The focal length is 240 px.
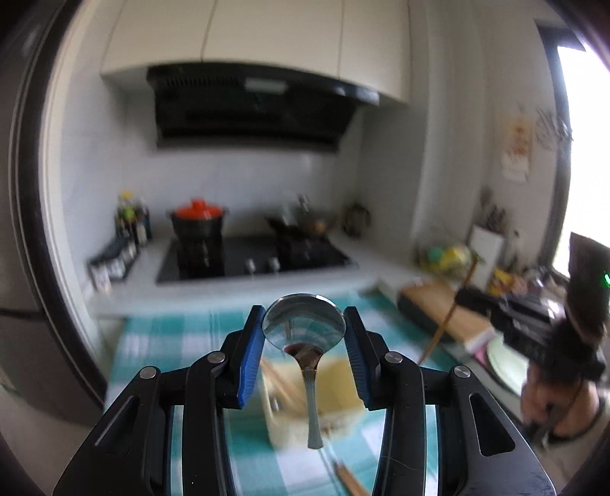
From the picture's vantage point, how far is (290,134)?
38.87 inches

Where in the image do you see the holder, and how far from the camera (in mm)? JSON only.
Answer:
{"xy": [336, 385], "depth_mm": 395}

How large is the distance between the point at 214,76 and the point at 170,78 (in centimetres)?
15.3

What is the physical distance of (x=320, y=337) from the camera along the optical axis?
117 mm

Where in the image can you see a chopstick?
(351, 481)

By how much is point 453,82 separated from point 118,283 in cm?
161.7

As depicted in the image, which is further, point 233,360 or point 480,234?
point 480,234

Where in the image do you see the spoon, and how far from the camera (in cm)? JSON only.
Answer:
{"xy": [304, 324], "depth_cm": 12.0}

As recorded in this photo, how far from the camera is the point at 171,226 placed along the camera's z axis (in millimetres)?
1032

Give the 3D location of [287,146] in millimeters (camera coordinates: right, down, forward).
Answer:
(-74, -498, 1025)

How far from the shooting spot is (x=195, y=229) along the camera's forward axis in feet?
2.555

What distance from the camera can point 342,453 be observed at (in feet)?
1.000

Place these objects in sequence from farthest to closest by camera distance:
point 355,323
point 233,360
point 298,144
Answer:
1. point 298,144
2. point 355,323
3. point 233,360

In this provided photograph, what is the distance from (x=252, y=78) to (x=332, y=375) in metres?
0.892

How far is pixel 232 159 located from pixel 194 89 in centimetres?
41.9

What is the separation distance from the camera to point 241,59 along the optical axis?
56.0 cm

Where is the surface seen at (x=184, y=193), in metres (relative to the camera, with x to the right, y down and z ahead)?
(-0.569, -0.285, 1.005)

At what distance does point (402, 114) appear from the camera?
89.3cm

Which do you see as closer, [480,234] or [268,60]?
[268,60]

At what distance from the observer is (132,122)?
2.490 ft
